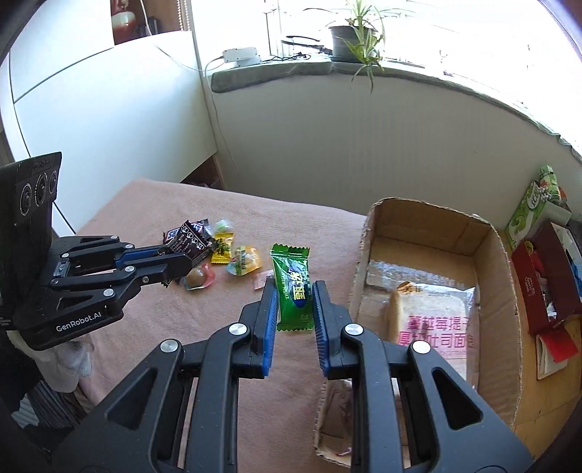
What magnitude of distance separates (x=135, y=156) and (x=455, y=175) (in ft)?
3.168

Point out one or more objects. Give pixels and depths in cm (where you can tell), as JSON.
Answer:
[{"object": "green foil-wrapped candy", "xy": [292, 287], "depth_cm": 11.3}, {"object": "open brown cardboard box", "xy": [495, 262]}, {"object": "pink cloth-covered table", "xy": [153, 204], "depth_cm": 39.9}]

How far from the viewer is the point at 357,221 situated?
1.014 feet

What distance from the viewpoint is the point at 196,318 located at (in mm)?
226

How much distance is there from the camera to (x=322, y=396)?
0.113m

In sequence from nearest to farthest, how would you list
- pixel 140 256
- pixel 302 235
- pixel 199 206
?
pixel 140 256
pixel 302 235
pixel 199 206

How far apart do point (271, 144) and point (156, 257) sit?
67.1 cm

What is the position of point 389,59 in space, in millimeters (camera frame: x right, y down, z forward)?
(543, -956, 900)

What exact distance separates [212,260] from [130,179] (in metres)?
0.467

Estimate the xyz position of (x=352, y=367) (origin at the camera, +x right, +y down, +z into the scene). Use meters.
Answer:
(0.021, 0.047, 0.065)

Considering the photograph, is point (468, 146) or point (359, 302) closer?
point (359, 302)

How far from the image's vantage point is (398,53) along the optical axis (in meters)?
0.849

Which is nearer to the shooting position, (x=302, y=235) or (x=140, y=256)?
(x=140, y=256)

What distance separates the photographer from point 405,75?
0.425m

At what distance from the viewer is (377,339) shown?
71mm

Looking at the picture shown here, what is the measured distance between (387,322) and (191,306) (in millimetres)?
218

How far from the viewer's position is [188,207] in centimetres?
37.0

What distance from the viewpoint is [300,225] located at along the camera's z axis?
0.315 meters
